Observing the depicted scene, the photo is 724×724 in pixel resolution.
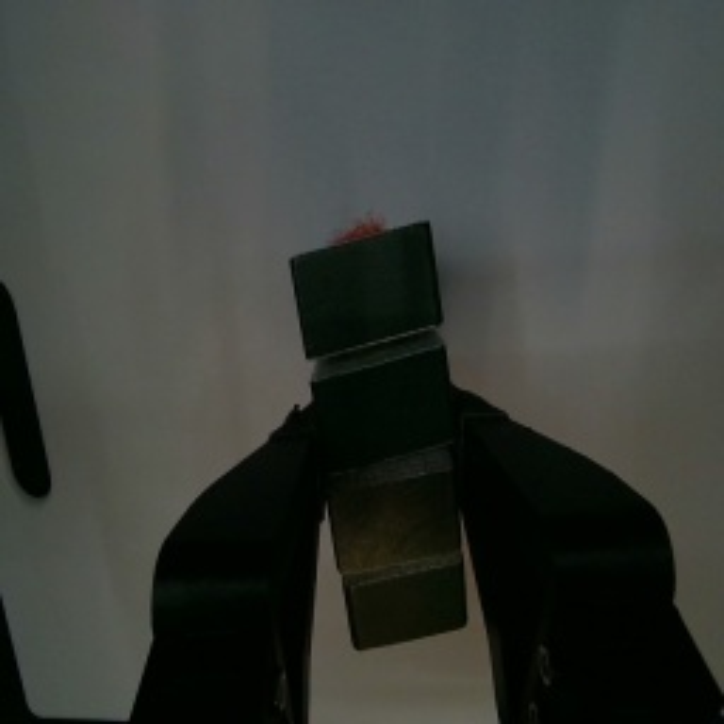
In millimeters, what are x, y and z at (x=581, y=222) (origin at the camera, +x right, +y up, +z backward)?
(73, 35, -147)

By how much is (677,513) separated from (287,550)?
0.151m

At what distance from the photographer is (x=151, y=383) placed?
0.178 meters

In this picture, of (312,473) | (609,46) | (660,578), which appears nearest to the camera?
(660,578)

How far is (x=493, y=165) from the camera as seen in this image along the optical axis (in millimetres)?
148

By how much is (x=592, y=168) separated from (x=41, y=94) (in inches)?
7.86

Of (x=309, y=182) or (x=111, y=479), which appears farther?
(x=111, y=479)

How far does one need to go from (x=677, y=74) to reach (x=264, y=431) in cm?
16.7

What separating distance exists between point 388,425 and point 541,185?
8.8 cm

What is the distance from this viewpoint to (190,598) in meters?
0.070

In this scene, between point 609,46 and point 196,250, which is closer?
point 609,46

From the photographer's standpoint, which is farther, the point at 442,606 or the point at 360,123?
the point at 360,123

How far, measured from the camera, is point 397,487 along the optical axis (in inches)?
4.23

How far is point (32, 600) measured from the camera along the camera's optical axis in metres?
0.205

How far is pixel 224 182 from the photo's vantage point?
161 millimetres

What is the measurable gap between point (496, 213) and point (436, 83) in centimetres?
3.8

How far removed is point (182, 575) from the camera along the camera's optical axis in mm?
71

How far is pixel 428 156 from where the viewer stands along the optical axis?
151 millimetres

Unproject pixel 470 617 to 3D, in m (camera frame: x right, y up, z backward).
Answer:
(0.043, -0.077, -0.177)

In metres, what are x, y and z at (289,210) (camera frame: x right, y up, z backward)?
(-0.027, 0.041, -0.160)

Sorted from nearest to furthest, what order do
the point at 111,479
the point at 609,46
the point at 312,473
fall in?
the point at 312,473 < the point at 609,46 < the point at 111,479

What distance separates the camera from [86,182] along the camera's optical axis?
0.550 feet

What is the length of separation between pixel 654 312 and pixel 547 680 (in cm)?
11.2
